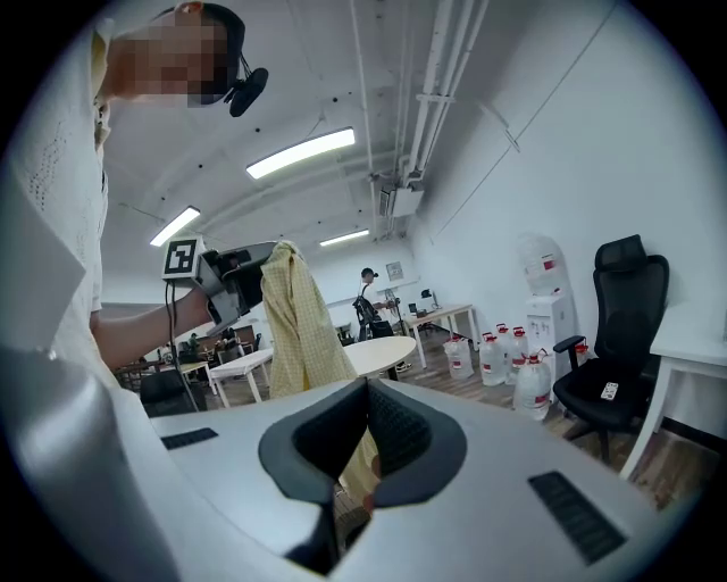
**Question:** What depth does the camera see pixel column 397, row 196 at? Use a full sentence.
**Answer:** The estimated depth of pixel column 397, row 196 from the camera is 123.1 inches.

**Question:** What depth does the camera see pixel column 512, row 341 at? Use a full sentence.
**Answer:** The estimated depth of pixel column 512, row 341 from the camera is 58.6 inches.

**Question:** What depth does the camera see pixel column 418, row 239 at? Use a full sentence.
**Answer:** The estimated depth of pixel column 418, row 239 from the camera is 190.8 inches.

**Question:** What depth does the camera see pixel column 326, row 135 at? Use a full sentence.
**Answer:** The estimated depth of pixel column 326, row 135 from the camera is 57.1 inches.

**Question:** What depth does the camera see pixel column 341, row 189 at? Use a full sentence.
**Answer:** The estimated depth of pixel column 341, row 189 from the camera is 135.1 inches.

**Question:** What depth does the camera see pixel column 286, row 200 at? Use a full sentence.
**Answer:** The estimated depth of pixel column 286, row 200 from the camera is 118.6 inches.

